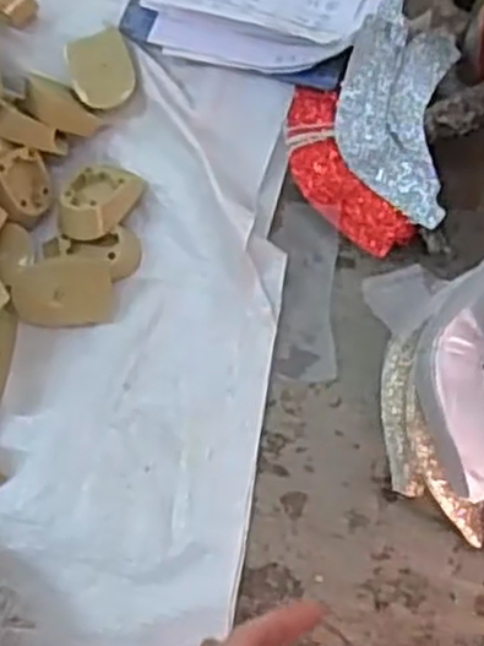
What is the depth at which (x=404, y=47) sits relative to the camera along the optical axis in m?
0.575

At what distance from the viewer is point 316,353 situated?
0.570 metres

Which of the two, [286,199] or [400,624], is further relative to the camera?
[286,199]

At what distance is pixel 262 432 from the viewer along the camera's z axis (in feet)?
1.821

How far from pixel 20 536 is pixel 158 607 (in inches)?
3.48

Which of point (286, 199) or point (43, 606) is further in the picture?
point (286, 199)

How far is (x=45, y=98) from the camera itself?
58.1cm

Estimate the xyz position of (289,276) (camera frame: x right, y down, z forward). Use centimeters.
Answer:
(2.9, -2.9, 58.6)

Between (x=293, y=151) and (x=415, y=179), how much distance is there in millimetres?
81

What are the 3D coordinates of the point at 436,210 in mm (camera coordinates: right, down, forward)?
(114, -66, 558)

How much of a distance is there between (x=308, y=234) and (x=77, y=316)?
15.1 cm

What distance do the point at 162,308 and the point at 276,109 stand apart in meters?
0.150

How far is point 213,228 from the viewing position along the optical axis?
1.931 ft

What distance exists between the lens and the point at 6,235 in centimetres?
56.8

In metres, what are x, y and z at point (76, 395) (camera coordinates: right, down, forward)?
(-0.097, 0.043, 0.559)

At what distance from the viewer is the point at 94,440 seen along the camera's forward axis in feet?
1.811

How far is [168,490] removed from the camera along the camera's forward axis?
54.5 cm

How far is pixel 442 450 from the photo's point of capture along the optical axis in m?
0.492

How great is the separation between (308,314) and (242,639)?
0.706 feet

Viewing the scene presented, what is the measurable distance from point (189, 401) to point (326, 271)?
0.116m
